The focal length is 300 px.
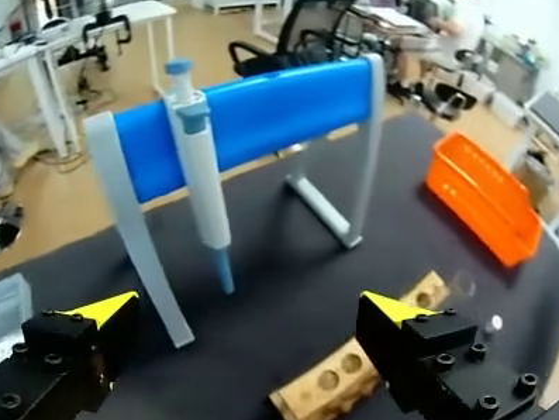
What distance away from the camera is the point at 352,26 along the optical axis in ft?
6.585

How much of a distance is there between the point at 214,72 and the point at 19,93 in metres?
2.006

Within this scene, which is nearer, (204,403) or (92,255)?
(204,403)

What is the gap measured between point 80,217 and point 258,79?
56.79 inches

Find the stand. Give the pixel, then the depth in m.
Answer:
(247,117), 0.227 m

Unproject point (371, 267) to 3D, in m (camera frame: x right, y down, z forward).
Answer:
(0.142, 0.089, 0.442)

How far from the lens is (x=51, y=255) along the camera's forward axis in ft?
1.181

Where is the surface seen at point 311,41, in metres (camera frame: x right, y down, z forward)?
(0.177, -0.814, 1.293)

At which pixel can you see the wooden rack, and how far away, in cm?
(359, 364), 26.7 cm

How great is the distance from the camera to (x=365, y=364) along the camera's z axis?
26.8 centimetres

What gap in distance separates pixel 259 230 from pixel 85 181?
143.0 cm

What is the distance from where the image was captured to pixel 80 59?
7.468 ft

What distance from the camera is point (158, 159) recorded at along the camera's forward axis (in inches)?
7.88

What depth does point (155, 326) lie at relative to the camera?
338 millimetres

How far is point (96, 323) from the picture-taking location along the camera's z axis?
80 mm

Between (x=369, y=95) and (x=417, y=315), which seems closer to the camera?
(x=417, y=315)

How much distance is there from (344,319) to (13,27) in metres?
5.893

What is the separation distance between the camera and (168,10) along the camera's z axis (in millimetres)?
1308

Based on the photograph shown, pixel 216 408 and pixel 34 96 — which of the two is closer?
pixel 216 408
